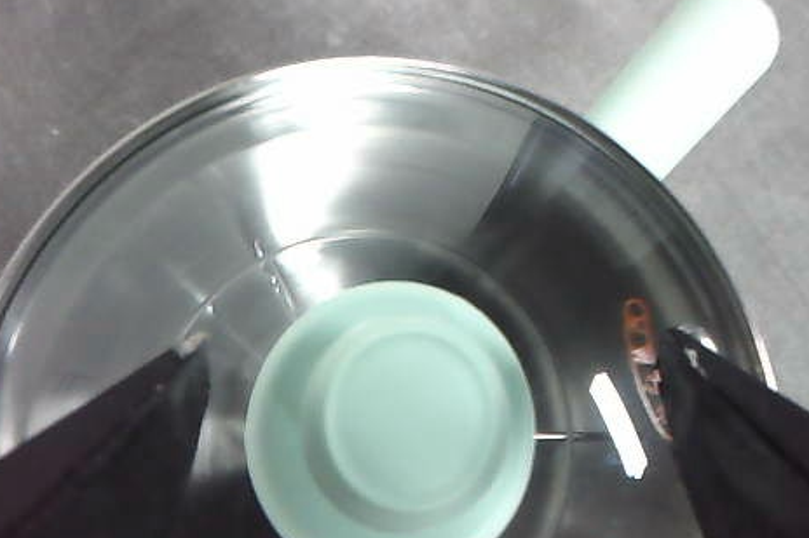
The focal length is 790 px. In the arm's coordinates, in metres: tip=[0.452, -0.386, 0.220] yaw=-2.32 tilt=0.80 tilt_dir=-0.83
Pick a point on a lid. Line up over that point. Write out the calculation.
Lid: pixel (304, 183)
Where the gripper would land: (439, 363)
Offset right in the image ≈ -0.027 m
Offset up in the image ≈ 0.050 m
Image right, in the arm's axes = (cos(yaw), sin(yaw)) = (cos(-2.32), sin(-2.32)) = (-0.681, -0.732)
Image up, in the arm's axes = (-sin(yaw), cos(yaw)) = (0.732, -0.681)
Move = offset right * image right + offset up * image up = -0.027 * (-0.681, -0.732) + 0.050 * (0.732, -0.681) = (0.055, -0.014) m
Goal = tip + move = (0.452, -0.386) + (0.055, -0.014) = (0.507, -0.400) m
Distance to move = sqrt(0.055^2 + (-0.014)^2) = 0.057 m
Lined up to begin with (within 0.02 m)? 0.057 >= 0.02, so no
